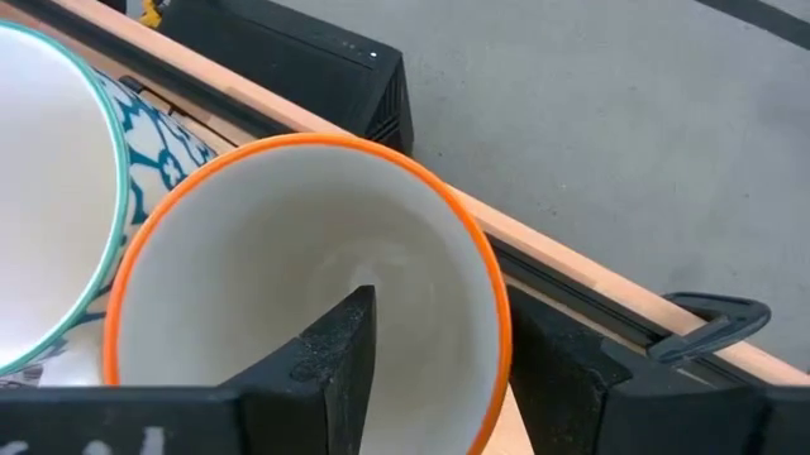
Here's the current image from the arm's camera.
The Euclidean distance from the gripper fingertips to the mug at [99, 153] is 9.1 centimeters.
